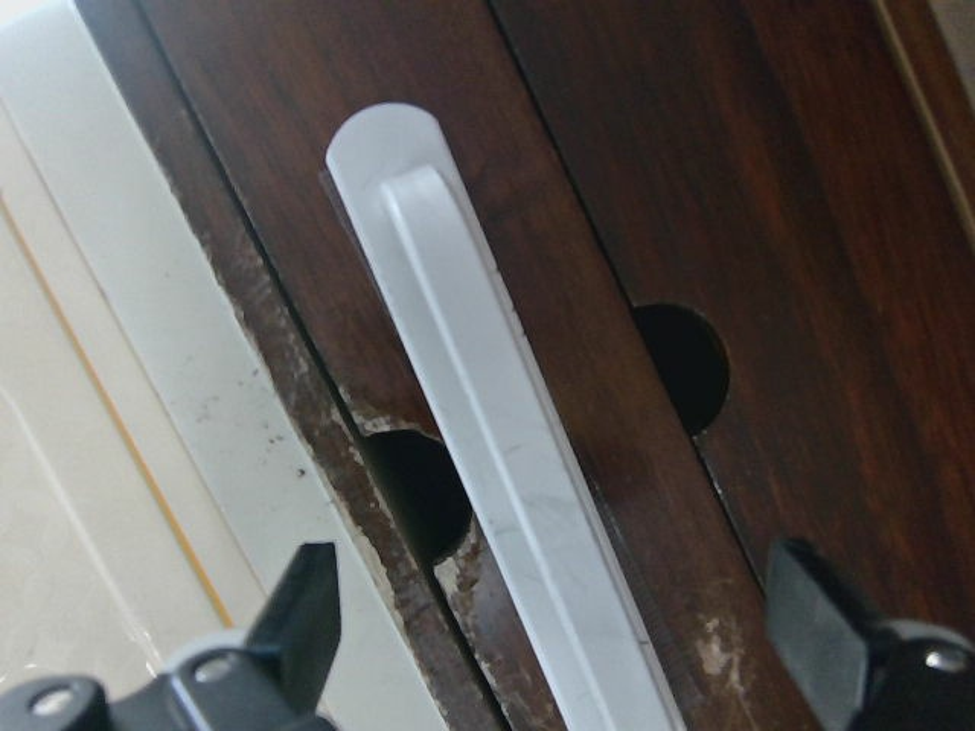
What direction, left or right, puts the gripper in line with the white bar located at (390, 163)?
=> left
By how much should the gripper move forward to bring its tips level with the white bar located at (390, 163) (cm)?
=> 3.1
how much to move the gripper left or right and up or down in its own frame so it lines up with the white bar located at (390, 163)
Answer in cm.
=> 3.9 to the left / 8.2 up
